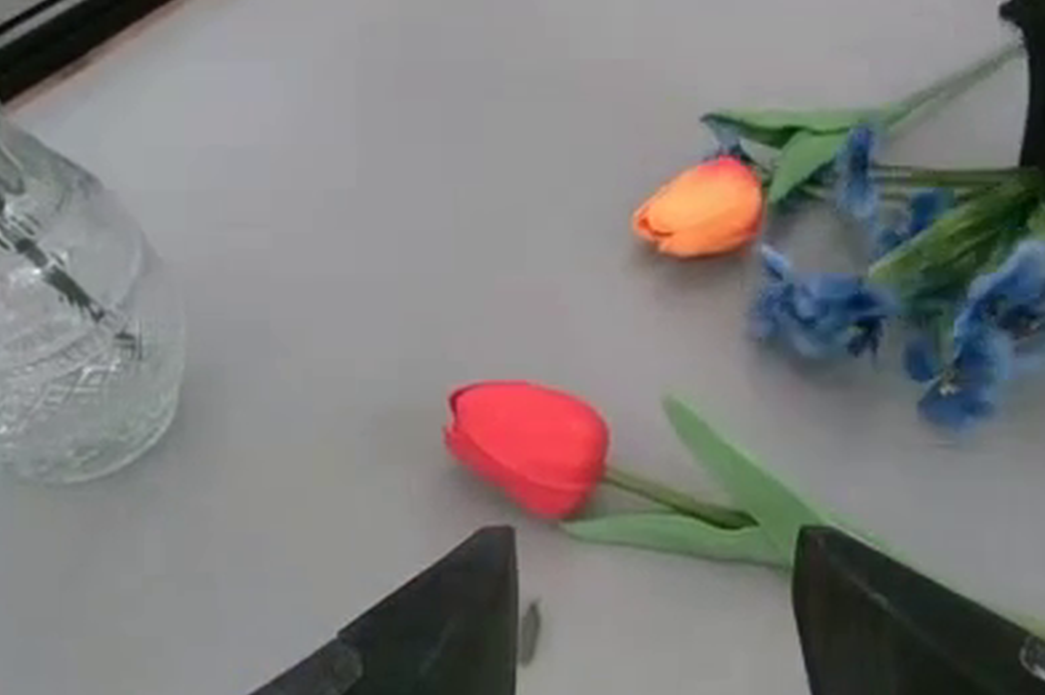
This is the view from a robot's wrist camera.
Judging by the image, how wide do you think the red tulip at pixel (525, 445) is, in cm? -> Somewhere near 3.2 cm.
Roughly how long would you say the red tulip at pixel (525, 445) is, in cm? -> 4.9 cm.
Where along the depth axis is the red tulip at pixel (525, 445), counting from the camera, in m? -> 0.241 m, roughly.
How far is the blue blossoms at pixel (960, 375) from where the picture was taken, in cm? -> Estimated at 28.0 cm.
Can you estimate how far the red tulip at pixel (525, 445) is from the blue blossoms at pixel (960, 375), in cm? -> Close to 14.6 cm.
